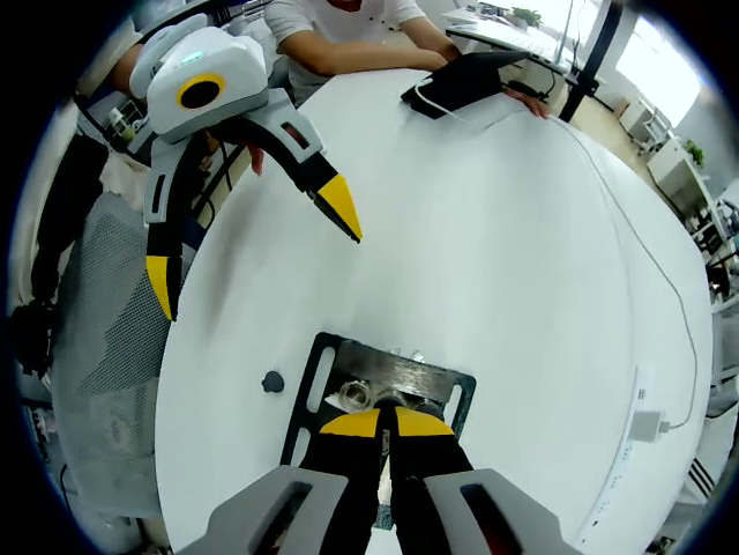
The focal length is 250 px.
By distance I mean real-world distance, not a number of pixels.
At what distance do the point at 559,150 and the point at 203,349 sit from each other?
21.78 inches

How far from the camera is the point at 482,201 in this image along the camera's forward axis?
0.765 ft

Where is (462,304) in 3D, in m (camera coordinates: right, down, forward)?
(0.071, 0.010, 0.204)

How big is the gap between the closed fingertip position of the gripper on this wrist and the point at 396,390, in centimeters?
2.0

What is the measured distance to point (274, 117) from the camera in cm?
12.1

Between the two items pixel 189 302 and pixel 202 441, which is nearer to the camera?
pixel 202 441

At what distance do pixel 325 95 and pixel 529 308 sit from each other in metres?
0.428

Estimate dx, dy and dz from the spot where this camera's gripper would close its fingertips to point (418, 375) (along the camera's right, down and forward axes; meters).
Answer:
(0.020, -0.010, 0.023)

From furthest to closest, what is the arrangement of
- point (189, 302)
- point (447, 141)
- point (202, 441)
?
point (447, 141)
point (189, 302)
point (202, 441)

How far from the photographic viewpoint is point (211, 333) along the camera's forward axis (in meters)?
0.201

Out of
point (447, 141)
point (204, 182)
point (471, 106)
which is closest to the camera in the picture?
point (447, 141)

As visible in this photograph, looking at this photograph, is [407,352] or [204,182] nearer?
[407,352]

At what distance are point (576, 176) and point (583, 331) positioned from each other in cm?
24.1

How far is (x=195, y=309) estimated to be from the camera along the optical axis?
0.682ft

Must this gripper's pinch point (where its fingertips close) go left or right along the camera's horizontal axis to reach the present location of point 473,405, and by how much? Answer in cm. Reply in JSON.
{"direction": "right", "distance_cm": 7.4}

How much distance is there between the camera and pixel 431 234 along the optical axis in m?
0.222

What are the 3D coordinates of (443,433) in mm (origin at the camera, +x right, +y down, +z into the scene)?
(24, 53, 81)

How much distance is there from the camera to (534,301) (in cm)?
20.3

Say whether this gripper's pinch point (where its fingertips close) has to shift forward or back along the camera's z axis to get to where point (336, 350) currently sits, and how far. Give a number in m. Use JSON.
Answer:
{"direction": "forward", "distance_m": 0.065}

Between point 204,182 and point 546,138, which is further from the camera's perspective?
point 204,182

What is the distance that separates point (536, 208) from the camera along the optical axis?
0.761ft

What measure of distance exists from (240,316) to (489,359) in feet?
0.749

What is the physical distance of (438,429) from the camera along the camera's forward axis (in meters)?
0.083

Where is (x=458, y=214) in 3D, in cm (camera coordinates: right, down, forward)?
(7.8, -7.9, 22.9)

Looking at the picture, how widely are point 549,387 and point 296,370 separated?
0.232 m

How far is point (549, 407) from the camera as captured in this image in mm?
175

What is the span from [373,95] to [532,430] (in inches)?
19.12
